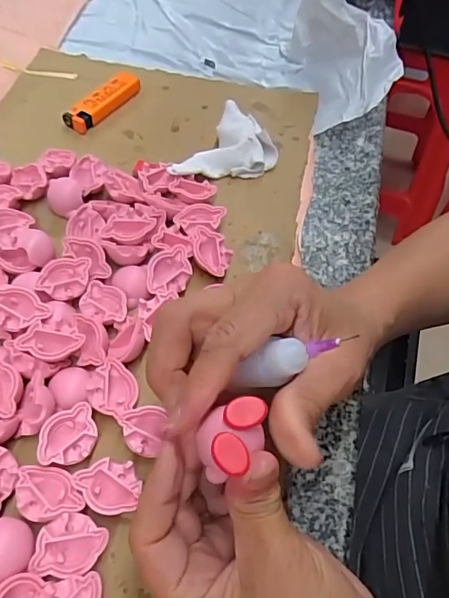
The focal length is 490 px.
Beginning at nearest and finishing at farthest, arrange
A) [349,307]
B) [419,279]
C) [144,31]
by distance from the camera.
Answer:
[349,307]
[419,279]
[144,31]

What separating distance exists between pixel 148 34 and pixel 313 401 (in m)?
0.478

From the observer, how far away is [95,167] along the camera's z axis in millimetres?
382

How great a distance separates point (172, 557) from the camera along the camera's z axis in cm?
19.2

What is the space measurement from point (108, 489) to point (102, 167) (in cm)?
24.2

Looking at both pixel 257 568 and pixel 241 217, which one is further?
pixel 241 217

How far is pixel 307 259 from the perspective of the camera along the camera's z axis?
36.8cm

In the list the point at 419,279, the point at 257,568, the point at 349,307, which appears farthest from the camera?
the point at 419,279

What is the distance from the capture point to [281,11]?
23.05 inches

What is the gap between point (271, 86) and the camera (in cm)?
49.9

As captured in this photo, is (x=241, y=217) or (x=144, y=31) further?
(x=144, y=31)

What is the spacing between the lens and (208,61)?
51.2cm

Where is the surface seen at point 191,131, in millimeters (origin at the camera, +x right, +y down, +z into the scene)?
(-29, -147, 444)

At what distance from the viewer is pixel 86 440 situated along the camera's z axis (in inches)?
10.24

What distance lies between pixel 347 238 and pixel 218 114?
0.173 metres

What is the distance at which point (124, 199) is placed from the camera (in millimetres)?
369

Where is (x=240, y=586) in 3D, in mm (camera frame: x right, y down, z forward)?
(6, 114, 184)

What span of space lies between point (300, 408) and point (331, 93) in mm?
377

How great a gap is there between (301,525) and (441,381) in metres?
0.240

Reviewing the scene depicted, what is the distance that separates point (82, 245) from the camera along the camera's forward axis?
333 mm

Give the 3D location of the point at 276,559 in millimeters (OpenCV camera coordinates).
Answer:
(20, 100, 178)

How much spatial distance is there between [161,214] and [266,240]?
3.17 inches

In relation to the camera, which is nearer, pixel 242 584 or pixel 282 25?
pixel 242 584
